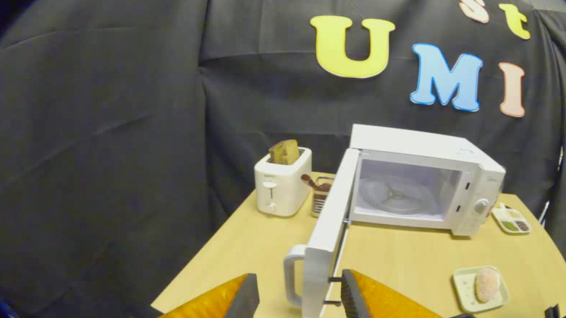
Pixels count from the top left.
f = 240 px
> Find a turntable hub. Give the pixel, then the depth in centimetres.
column 391, row 194, 75.2 centimetres
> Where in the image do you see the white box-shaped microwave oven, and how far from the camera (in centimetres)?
column 427, row 188, 70.7 centimetres
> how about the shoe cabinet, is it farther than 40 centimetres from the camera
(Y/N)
The camera can't see the shoe cabinet from here.
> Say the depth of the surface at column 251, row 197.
Estimated at 84.5 centimetres.
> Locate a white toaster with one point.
column 281, row 183
